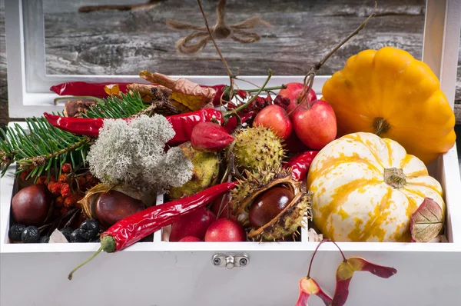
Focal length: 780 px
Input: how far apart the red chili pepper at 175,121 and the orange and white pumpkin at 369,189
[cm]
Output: Roughly 13.7 cm in a straight line.
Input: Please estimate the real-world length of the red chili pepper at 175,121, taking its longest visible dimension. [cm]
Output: Best guess, 11.6 cm.
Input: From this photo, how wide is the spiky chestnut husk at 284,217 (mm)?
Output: roughly 46 mm
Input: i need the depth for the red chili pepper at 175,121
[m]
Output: Depth: 0.525 m.
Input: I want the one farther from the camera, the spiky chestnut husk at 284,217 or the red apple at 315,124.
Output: The red apple, it's more distant.
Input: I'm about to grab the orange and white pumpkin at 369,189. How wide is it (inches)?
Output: My estimate is 3.4 in.
